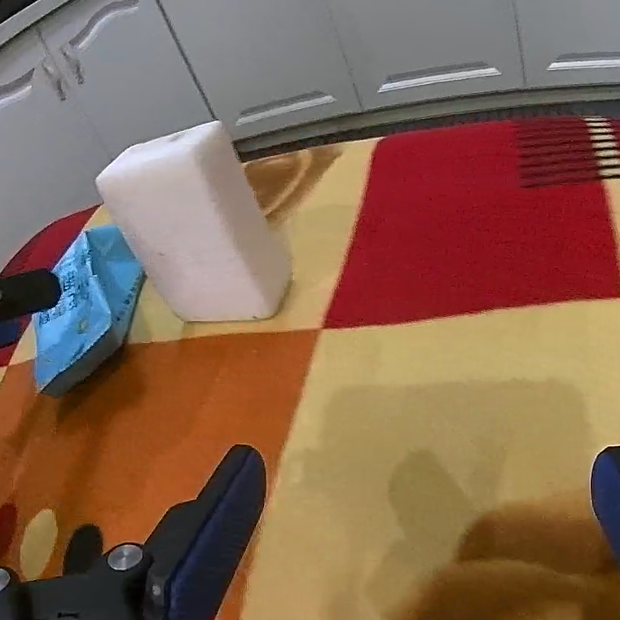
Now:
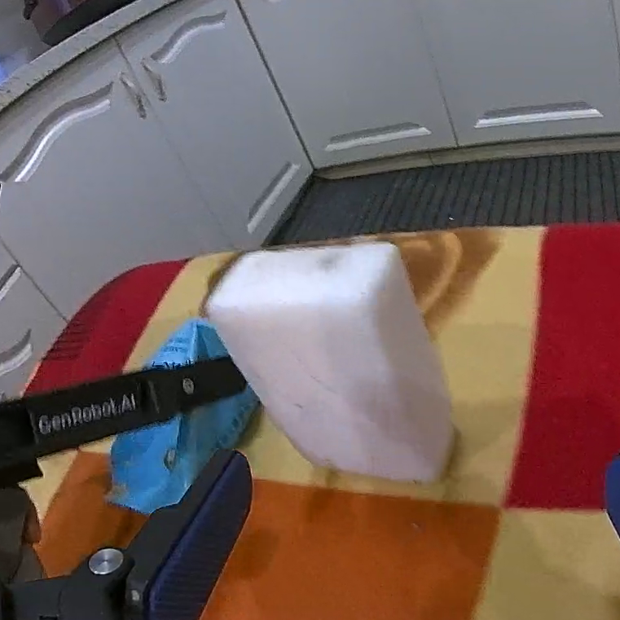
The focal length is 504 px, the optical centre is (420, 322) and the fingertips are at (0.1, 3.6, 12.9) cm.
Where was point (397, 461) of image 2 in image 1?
[237, 299]
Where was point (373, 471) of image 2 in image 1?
[221, 314]
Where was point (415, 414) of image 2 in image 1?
[246, 255]
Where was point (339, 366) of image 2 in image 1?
[182, 218]
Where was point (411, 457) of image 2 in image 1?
[247, 295]
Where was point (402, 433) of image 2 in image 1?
[233, 266]
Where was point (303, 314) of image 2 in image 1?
[154, 175]
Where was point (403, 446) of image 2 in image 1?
[237, 280]
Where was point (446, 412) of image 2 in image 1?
[284, 269]
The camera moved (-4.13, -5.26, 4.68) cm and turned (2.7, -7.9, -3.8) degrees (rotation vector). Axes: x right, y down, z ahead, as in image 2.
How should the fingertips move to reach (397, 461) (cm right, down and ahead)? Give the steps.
Match in image 1: (237, 299)
Lens distortion: small
Corrected for the turn = (237, 299) rotated by (-2.7, 7.9, 3.8) degrees = (314, 314)
Parallax in y = 314 - 461 = -147 px
Pixels from centre = 314 - 322 = -8 px
Depth = (focal length × move down - pixels from centre × move ahead) / parallax = (504 × (-5.26) - (-8) × 4.68) / (-147) = (-2651.04 - (-37.44)) / (-147) = -2613.6 / (-147) = 17.8 cm
Right of the camera = (x - centre x) × depth / focal length = (397 - 420) × 17.8 / 504 = -0.8 cm
Down from the camera = (y - centre y) × depth / focal length = (461 - 322) × 17.8 / 504 = 4.9 cm
From the fingertips = (right, down, depth) - fingertips = (-0.8, 4.9, 17.8) - (0.1, 3.6, 12.9) = (-0.9, 1.3, 4.9) cm
Between the fingers? no
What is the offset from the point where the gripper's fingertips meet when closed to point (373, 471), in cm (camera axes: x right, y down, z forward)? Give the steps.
Match in image 1: (221, 314)
Lens distortion: small
Corrected for the turn = (221, 314) rotated by (-2.7, 7.9, 3.8) degrees = (298, 327)
Parallax in y = 327 - 471 = -144 px
Pixels from centre = 327 - 322 = 5 px
Depth = (focal length × move down - pixels from centre × move ahead) / parallax = (504 × (-5.26) - 5 × 4.68) / (-144) = (-2651.04 - 23.4) / (-144) = -2674.44 / (-144) = 18.6 cm
Right of the camera ≈ -1.8 cm
Down from the camera ≈ 5.6 cm
From the fingertips = (right, down, depth) - fingertips = (-1.8, 5.6, 18.6) - (0.1, 3.6, 12.9) = (-1.9, 2.0, 5.7) cm
Between the fingers? no
